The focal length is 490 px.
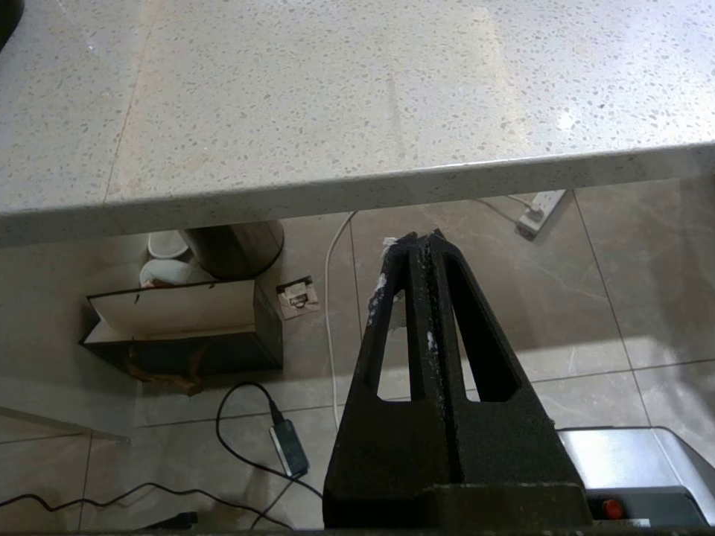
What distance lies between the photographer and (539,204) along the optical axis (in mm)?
1223

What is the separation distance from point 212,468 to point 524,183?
95.0 centimetres

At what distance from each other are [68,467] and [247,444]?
0.397m

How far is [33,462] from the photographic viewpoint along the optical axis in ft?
3.508

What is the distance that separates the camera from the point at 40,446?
3.555 feet

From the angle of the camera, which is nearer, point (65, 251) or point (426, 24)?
point (426, 24)

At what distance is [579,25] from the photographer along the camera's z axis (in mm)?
353

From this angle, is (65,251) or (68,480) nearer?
(65,251)

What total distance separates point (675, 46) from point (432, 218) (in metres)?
0.924

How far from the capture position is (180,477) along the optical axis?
40.18 inches

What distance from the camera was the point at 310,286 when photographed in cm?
119.5

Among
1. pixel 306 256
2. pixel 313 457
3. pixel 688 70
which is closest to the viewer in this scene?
pixel 688 70

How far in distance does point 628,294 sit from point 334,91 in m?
1.063

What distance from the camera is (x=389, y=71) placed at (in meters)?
0.339

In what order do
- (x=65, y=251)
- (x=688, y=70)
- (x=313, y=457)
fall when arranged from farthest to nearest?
(x=313, y=457) → (x=65, y=251) → (x=688, y=70)

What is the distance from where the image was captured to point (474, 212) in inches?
49.82

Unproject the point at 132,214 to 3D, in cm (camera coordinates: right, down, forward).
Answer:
(-14.3, -3.4, 31.1)

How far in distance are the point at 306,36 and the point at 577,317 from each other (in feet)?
3.239

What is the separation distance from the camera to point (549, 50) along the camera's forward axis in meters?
0.343

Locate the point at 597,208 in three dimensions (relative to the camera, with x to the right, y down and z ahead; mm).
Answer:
(635, -159, 1246)

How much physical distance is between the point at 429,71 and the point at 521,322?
0.895 metres

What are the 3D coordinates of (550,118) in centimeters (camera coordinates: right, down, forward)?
(12.9, -9.9, 31.6)

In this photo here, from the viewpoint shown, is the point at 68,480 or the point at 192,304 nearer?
the point at 192,304
